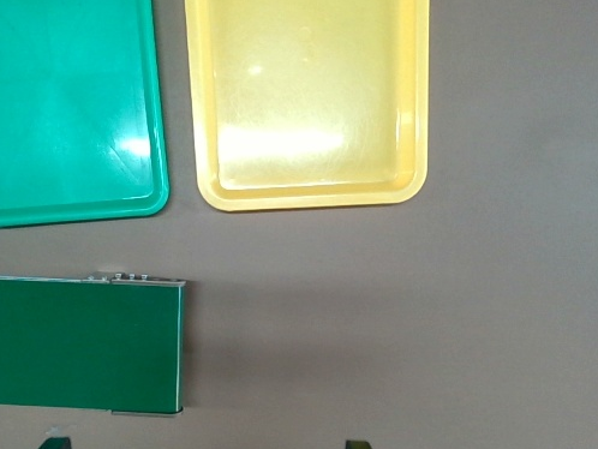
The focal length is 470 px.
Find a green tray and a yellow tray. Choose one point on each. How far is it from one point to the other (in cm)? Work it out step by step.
Green tray: pixel (46, 76), depth: about 54.2 cm
Yellow tray: pixel (308, 79), depth: about 54.0 cm
Difference in the image plane: about 30.7 cm
Depth difference = 54.2 - 54.0 = 0.2 cm
Distance = sqrt(difference in the image plane^2 + depth difference^2) = sqrt(30.7^2 + 0.2^2) = 30.7 cm
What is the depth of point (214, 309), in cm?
58.6
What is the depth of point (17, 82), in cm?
54.4
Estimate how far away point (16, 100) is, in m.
0.547
